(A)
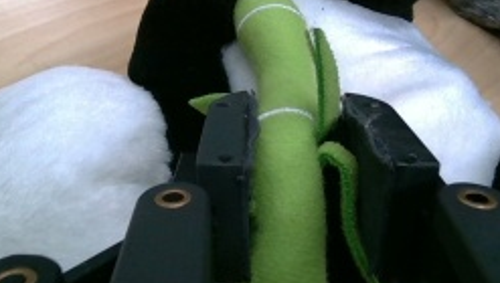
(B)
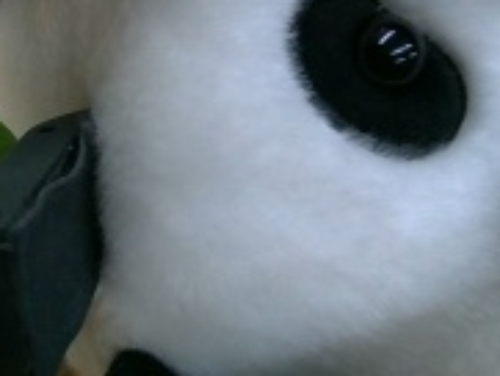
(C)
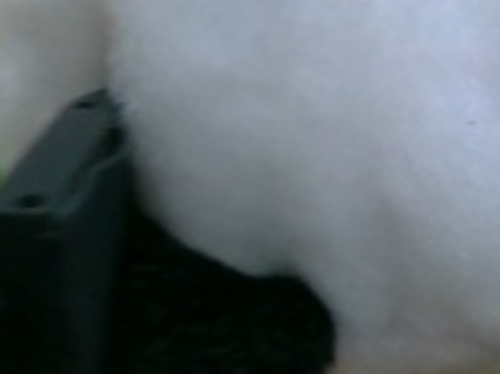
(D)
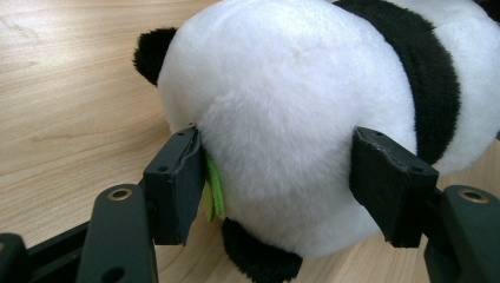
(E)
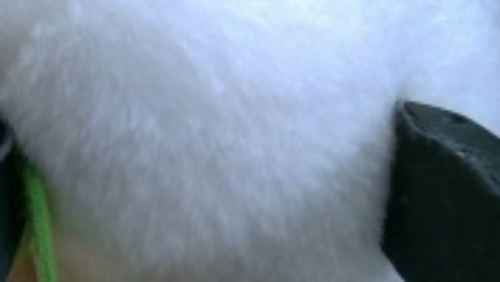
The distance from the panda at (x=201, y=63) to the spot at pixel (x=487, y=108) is 5.0 centimetres.
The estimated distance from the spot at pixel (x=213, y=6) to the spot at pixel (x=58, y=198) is 3.9 centimetres.
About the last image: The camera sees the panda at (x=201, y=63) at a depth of 9.8 centimetres.
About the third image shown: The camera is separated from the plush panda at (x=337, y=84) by 8.6 centimetres.
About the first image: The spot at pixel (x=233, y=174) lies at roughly 7.6 centimetres from the camera.
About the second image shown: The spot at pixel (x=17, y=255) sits 6.4 centimetres from the camera.
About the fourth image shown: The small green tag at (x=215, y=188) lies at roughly 10.3 centimetres from the camera.
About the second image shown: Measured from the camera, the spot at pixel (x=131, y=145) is 8.2 centimetres away.
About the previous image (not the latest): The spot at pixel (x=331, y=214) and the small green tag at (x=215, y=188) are 5.1 centimetres apart.
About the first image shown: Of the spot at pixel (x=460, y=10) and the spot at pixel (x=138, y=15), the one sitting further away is the spot at pixel (x=460, y=10).
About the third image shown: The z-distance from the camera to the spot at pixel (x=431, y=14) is 8.3 centimetres.
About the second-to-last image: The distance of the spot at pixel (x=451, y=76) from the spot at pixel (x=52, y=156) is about 20.6 centimetres.
